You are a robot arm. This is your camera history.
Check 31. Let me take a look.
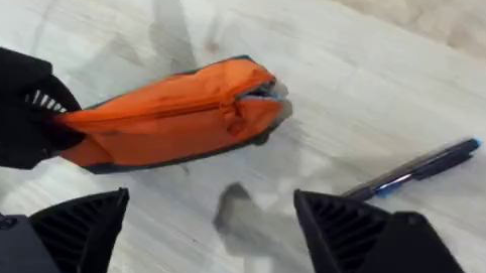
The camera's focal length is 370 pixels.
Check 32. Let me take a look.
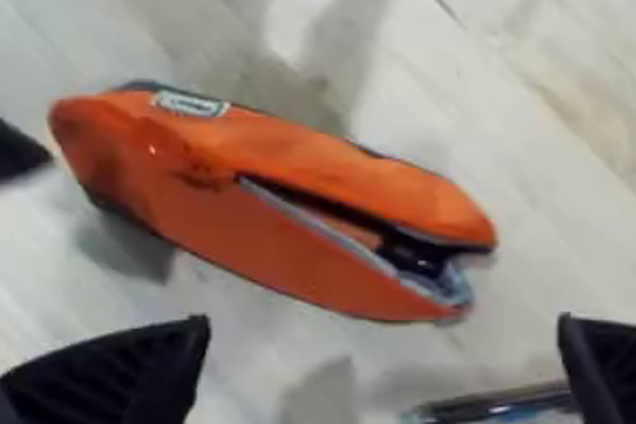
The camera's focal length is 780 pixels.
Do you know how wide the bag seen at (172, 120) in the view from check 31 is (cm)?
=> The bag seen at (172, 120) in the view from check 31: about 7.8 centimetres.
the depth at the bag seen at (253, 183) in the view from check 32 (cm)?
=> Estimated at 35.0 centimetres.
